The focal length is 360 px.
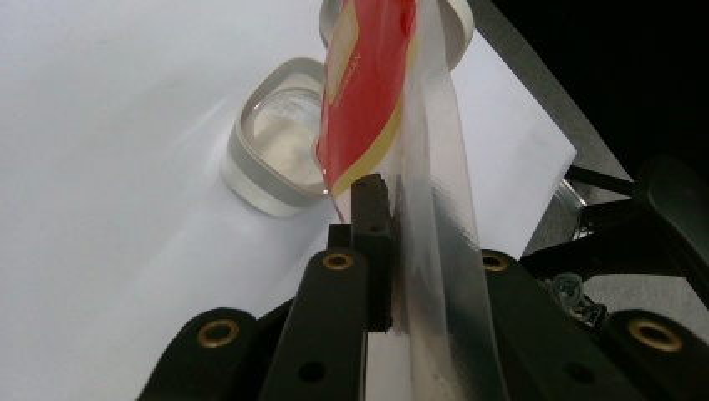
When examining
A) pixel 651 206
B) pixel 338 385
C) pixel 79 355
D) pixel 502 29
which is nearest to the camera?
pixel 338 385

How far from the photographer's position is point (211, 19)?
29.5 cm

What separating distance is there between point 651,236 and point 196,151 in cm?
48.4

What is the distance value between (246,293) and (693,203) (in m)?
0.46

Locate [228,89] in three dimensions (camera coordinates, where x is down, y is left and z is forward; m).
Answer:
(-0.090, 0.102, 0.292)

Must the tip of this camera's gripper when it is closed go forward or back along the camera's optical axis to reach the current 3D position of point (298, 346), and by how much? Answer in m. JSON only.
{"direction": "back", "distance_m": 0.055}

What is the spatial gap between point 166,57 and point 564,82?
142.1cm

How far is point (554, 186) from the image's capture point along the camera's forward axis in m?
0.43

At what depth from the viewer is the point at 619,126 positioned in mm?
1264

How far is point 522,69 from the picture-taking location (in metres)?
1.36

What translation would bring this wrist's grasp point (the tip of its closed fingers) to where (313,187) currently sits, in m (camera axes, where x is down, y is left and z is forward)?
(-0.009, 0.033, 0.091)

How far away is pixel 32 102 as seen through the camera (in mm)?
238

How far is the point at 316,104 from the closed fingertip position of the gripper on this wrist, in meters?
0.14

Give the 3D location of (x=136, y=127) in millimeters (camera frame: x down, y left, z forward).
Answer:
(-53, 158, 261)

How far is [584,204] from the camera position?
1481mm

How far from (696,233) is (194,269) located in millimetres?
489

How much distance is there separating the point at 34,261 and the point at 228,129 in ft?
0.50

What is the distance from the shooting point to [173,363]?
2.19 inches

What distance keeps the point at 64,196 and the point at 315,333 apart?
25.8 centimetres

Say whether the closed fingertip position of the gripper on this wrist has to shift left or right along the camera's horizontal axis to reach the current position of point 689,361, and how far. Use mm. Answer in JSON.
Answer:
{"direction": "right", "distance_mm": 42}

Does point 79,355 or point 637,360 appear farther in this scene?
point 79,355

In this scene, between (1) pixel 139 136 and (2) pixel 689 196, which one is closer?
(1) pixel 139 136

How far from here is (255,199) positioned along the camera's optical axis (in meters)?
0.28

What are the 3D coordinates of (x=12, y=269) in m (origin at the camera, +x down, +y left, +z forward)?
(0.042, 0.209, 0.221)

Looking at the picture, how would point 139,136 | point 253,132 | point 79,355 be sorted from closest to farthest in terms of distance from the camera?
point 253,132 → point 79,355 → point 139,136

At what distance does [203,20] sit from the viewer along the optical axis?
0.29 metres

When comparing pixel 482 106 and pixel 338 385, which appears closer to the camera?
pixel 338 385
